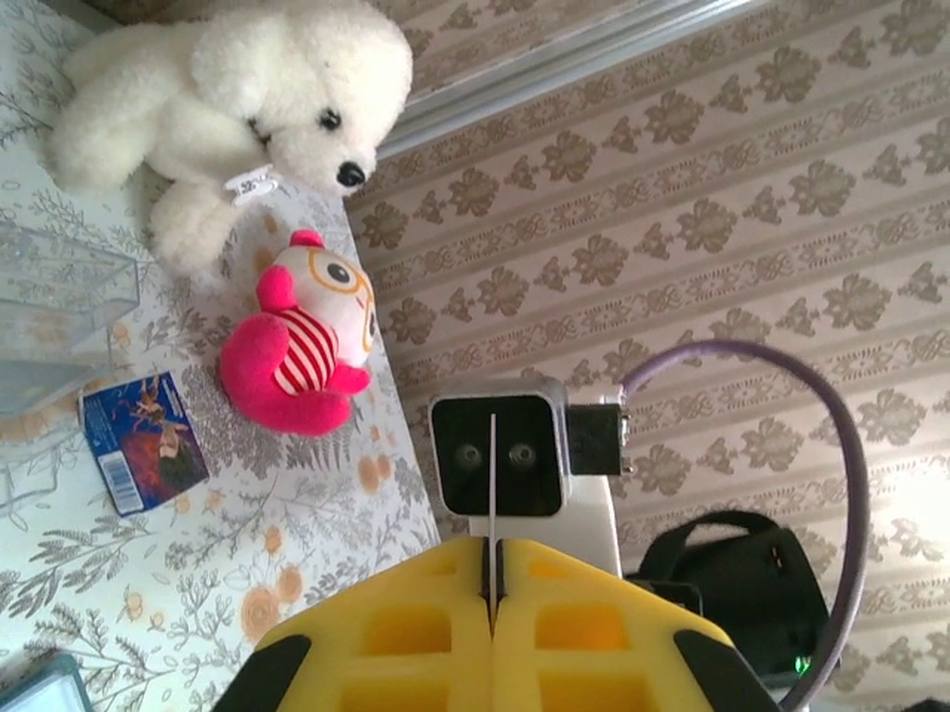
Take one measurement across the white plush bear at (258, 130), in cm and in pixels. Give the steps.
True size: about 22.1 cm
Opposite edges: (55, 171), (404, 101)
Size in pixels = sqrt((404 - 55)^2 + (171 - 101)^2) = 356 px
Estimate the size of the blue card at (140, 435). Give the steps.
True size: about 7.4 cm
Opposite edges: (120, 383), (166, 502)
Size in pixels = sqrt((166 - 120)^2 + (502 - 383)^2) = 128 px
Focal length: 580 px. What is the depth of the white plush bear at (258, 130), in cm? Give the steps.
Distance from the camera = focal length * true size / size in pixels = 580 * 22.1 / 356 = 36.0 cm
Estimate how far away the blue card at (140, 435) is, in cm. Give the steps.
Distance from the camera = focal length * true size / size in pixels = 580 * 7.4 / 128 = 33.5 cm
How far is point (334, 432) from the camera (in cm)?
58.4
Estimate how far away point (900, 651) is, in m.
0.679
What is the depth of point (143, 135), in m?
0.364
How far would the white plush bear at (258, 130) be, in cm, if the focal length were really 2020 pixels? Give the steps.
Distance from the camera = focal length * true size / size in pixels = 2020 * 22.1 / 356 = 125.4 cm
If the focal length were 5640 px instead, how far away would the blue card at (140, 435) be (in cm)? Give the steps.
Distance from the camera = focal length * true size / size in pixels = 5640 * 7.4 / 128 = 326.1 cm
